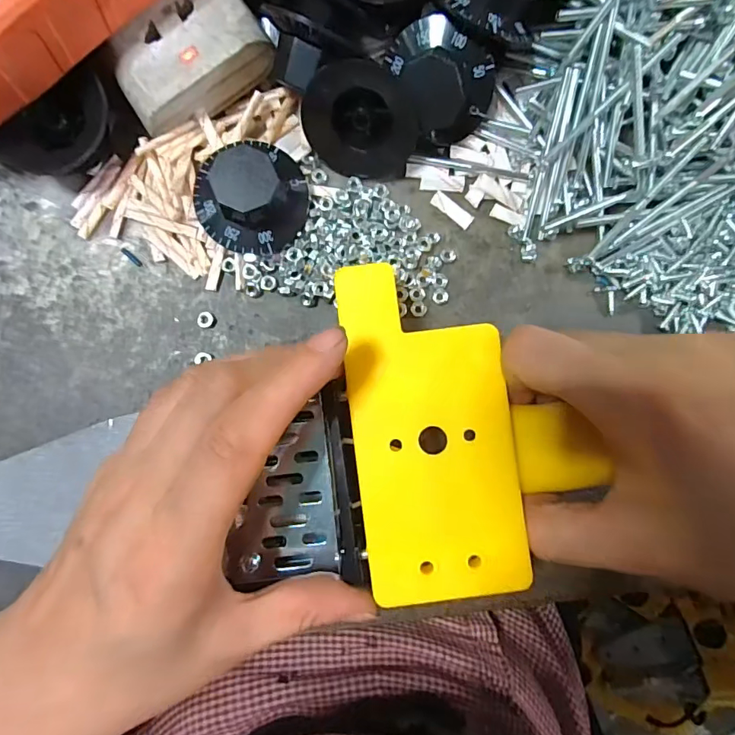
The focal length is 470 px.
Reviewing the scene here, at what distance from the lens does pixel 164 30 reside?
18.8cm

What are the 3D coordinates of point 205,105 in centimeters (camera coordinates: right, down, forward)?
(-7.1, -11.5, 20.6)

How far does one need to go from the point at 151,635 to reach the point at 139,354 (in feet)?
0.39

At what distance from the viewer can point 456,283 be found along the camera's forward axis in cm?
22.1

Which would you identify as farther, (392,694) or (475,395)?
(392,694)

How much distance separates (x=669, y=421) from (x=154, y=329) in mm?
200

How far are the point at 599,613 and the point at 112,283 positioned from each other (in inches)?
42.20

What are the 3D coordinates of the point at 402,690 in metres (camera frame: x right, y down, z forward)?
(0.022, 0.203, 0.296)

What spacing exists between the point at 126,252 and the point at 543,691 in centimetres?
40.2

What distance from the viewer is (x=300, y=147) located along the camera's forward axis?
21.4 cm

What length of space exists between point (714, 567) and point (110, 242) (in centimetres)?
25.4

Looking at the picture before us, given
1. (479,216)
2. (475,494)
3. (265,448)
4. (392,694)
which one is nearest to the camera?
(265,448)

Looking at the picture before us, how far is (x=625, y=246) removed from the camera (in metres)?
0.22

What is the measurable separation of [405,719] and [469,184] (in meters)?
0.32

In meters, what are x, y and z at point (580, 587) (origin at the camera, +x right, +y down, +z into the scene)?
(0.098, 0.102, 0.218)

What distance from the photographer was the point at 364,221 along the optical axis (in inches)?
8.43

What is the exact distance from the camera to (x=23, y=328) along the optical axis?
0.681ft

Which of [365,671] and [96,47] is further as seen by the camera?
[365,671]

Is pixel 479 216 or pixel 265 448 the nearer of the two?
pixel 265 448

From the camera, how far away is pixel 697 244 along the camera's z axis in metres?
0.21

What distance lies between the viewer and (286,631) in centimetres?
16.1

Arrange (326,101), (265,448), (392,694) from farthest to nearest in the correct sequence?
(392,694)
(326,101)
(265,448)

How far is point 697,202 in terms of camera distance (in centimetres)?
21.5
